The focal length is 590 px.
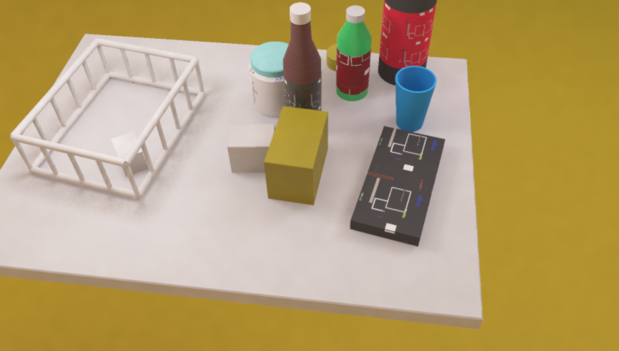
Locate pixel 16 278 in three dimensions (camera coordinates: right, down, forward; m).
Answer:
(-0.850, 0.300, 1.716)

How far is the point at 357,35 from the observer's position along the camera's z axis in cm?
96.1

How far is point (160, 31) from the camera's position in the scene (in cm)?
248.1

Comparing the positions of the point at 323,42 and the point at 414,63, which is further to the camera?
the point at 323,42

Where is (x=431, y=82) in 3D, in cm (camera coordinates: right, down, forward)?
(19.8, -15.1, 96.0)

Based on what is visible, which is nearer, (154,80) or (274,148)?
(274,148)

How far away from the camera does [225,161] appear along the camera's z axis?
970 millimetres

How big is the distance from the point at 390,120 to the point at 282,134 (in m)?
0.228

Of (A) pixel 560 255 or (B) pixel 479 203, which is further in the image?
(B) pixel 479 203

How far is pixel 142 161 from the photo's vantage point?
0.945m

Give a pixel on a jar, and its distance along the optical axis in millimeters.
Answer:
(268, 77), 970 millimeters

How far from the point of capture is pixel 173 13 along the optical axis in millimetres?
2566

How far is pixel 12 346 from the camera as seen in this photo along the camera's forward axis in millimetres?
1579

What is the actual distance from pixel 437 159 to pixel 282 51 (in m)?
0.312

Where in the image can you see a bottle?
(353, 56)

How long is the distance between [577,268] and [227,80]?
3.891 ft

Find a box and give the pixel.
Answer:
[297, 155]

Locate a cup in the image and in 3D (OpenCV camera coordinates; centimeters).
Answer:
(413,101), at (16.6, -11.8, 94.2)

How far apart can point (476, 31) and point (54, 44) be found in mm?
1741

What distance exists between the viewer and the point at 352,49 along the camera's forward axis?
0.971 meters

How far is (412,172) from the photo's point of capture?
3.009ft
